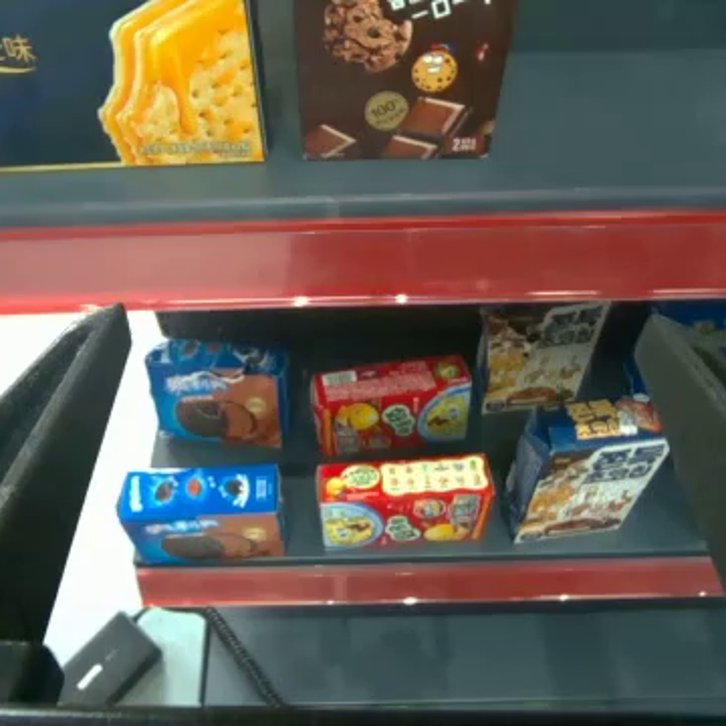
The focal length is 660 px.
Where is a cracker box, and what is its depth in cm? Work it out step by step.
Position in the image: (396, 503)
Endpoints: (321, 508), (492, 496)
Size in the image = √((492 - 321)² + (508 - 496)²) = 171 px
Actual size ≈ 13.8 cm
Distance = focal length × actual size / size in the image = 660 × 13.8 / 171 = 53.3 cm
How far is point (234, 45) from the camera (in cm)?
24.0
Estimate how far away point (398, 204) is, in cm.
25.8
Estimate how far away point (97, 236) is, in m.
0.264
